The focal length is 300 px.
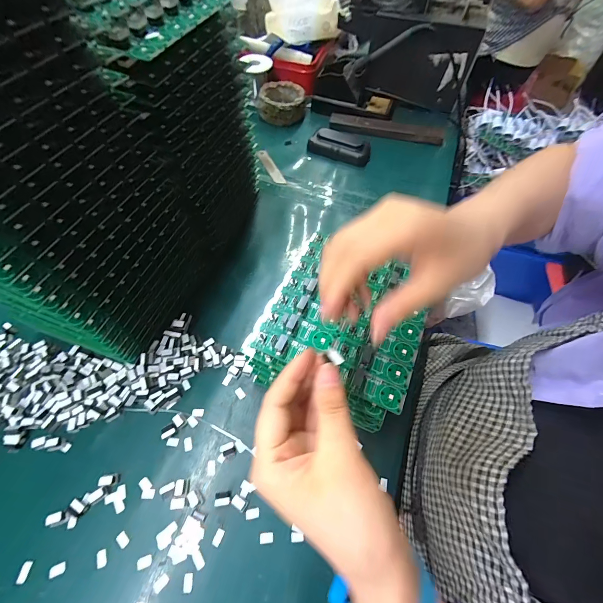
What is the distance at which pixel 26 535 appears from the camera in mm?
260

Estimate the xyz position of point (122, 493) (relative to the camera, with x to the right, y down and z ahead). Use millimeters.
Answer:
(-164, 177, 278)

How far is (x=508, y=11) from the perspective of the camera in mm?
947

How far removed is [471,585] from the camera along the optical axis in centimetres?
20.0

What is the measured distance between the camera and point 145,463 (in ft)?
0.96

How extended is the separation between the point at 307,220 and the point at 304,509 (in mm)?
376

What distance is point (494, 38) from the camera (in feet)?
3.32

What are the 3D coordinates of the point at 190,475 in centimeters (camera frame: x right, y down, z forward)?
(-10.5, 16.4, 28.6)

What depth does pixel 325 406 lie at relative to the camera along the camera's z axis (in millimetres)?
173

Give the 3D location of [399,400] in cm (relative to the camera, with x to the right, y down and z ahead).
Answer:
(7.9, 8.0, 24.5)

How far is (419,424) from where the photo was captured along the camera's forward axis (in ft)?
1.16

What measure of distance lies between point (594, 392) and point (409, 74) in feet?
1.94

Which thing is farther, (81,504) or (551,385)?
(81,504)

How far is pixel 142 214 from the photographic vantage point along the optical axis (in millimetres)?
267

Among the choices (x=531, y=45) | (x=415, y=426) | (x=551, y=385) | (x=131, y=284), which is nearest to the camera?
(x=551, y=385)

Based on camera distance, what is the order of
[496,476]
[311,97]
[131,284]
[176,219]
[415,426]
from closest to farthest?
[496,476], [131,284], [176,219], [415,426], [311,97]

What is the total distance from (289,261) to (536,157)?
0.28 m

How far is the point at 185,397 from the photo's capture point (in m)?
0.32

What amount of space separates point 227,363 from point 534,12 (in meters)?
1.39

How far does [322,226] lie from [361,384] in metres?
0.27

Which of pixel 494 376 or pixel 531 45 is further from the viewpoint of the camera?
pixel 531 45

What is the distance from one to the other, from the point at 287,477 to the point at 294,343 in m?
0.12

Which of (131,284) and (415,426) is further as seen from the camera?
(415,426)
